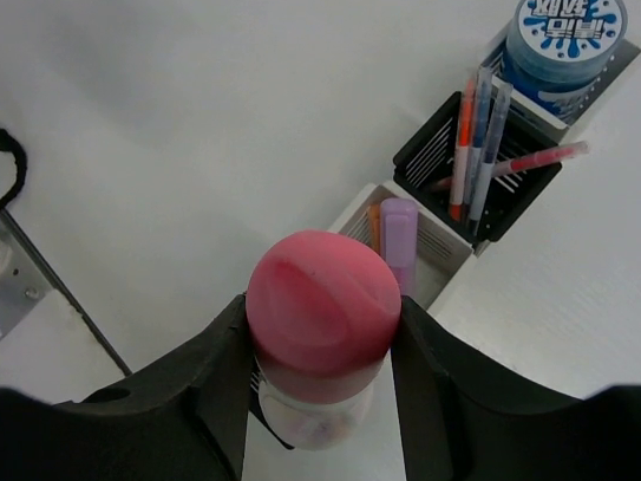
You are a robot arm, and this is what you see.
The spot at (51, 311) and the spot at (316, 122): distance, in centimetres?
30.3 cm or so.
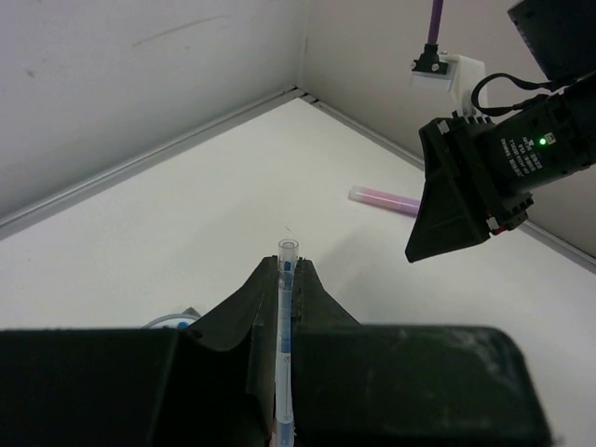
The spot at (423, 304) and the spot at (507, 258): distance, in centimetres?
17.1 cm or so.
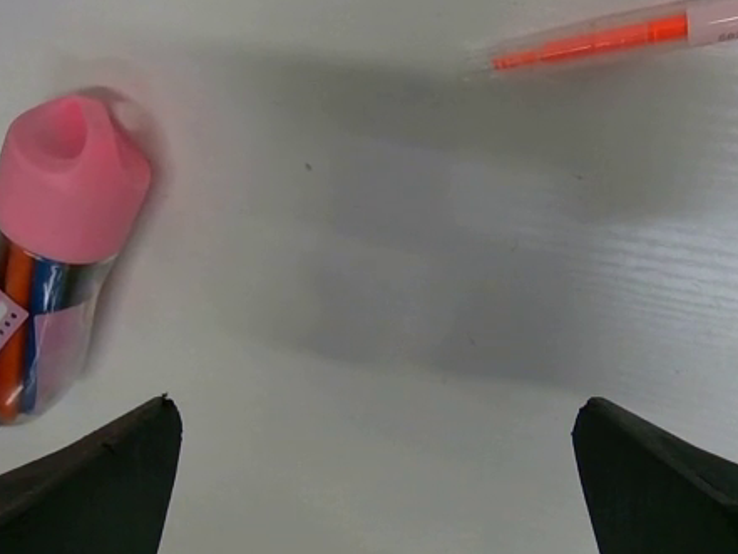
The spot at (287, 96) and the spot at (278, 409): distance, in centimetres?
12.2 cm or so.
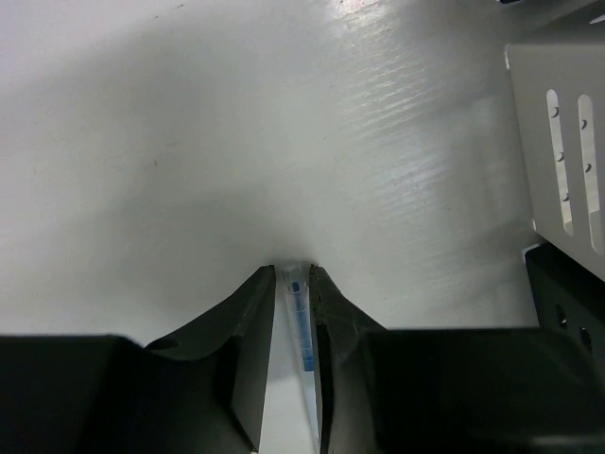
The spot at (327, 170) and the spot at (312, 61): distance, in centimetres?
3.7 cm or so.
